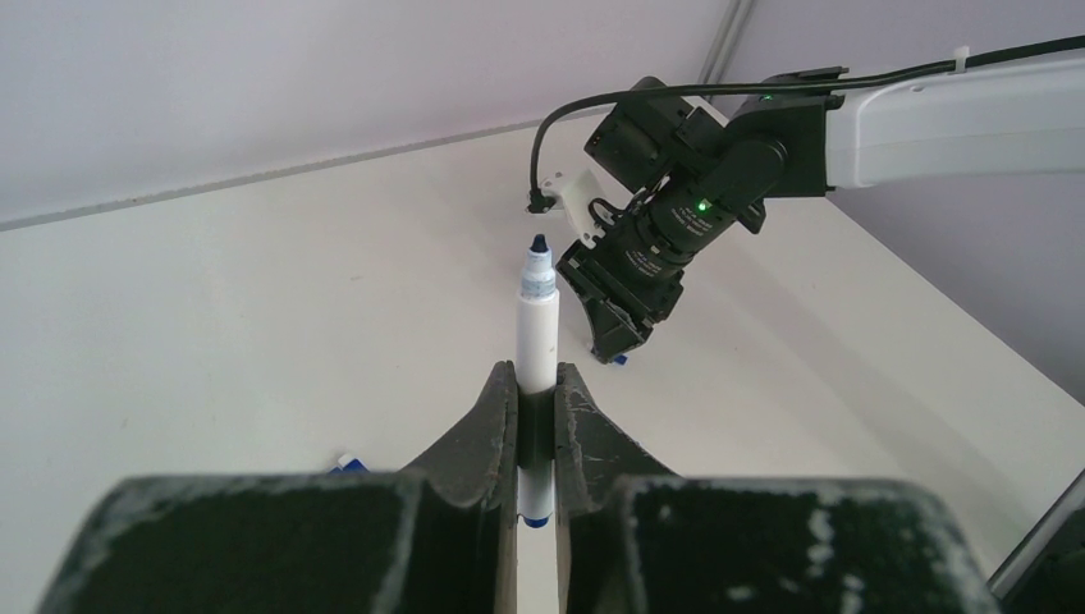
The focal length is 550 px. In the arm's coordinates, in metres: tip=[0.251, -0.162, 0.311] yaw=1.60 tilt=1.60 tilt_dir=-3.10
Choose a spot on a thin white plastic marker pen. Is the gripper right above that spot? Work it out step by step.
Thin white plastic marker pen: at (536, 306)
Going straight down, the gripper lands: below the picture
Gap right in the picture ~ -0.007 m
Gap up in the picture ~ -0.010 m (as if seen from straight overhead; perspective puts the point's pixel above the landing spot)
Picture right, in the arm's axes = (cos(yaw), sin(yaw)) = (cos(1.60), sin(1.60)) = (-0.029, 1.000)
Picture up, in the arm's axes = (-sin(yaw), cos(yaw)) = (-1.000, -0.029)
Move = gap right * picture right + gap up * picture up = -0.007 * (-0.029, 1.000) + (-0.010) * (-1.000, -0.029) = (0.010, -0.007) m
Target = tip + move = (0.251, -0.162) + (0.010, -0.007) = (0.261, -0.169) m
Distance to move = sqrt(0.010**2 + (-0.007)**2) = 0.012 m
Lined up (within 0.02 m)? 0.012 < 0.02, so yes
